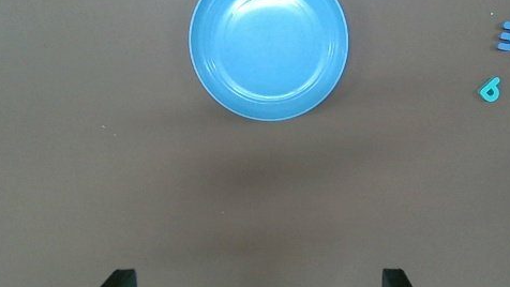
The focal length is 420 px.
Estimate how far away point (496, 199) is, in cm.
60.9
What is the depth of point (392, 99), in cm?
56.4
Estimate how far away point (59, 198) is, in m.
0.58
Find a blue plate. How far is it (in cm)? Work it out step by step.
Position in the image: (268, 35)
Opposite edges: (190, 40), (347, 40)
Size in the image = 347 − 190 = 157 px
Real size ≈ 19.6 cm
Depth = focal length × real size ÷ size in the image = 420 × 19.6 ÷ 157 = 52.4 cm
